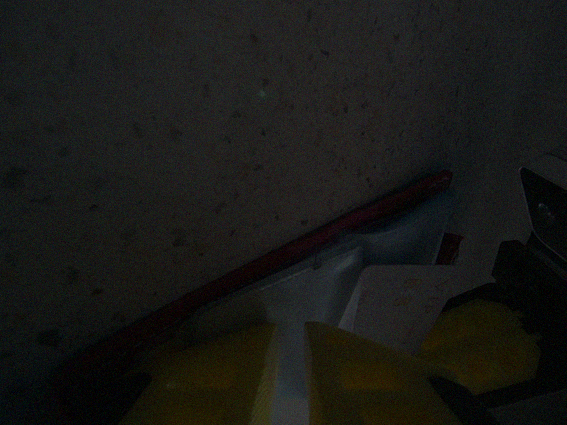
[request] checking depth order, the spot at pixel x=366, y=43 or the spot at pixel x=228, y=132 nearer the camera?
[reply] The spot at pixel x=228, y=132
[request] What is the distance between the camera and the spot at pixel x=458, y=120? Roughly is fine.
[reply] Roughly 15 cm
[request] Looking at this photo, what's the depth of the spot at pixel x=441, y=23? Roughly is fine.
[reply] Roughly 11 cm
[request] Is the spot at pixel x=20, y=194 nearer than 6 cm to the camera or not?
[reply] Yes
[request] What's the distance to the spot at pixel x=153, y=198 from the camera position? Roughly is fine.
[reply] Roughly 6 cm
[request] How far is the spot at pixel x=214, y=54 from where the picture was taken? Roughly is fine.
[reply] Roughly 6 cm
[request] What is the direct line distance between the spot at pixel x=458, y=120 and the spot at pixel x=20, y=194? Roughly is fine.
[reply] Roughly 16 cm
